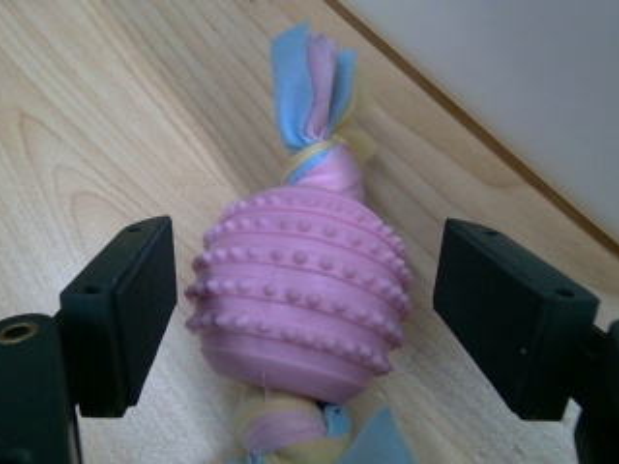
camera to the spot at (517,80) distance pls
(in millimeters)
approx. 129 millimeters
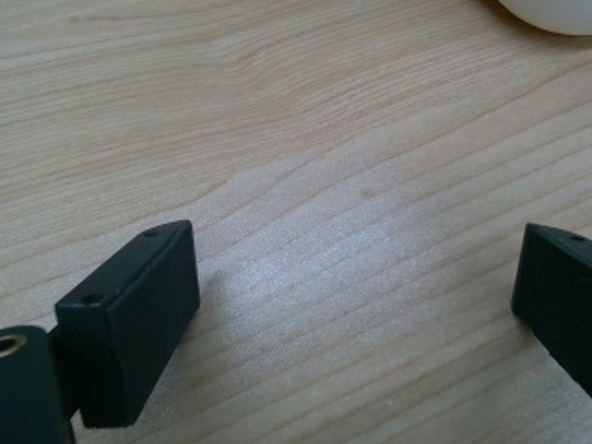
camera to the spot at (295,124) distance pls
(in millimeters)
approx. 131 millimeters
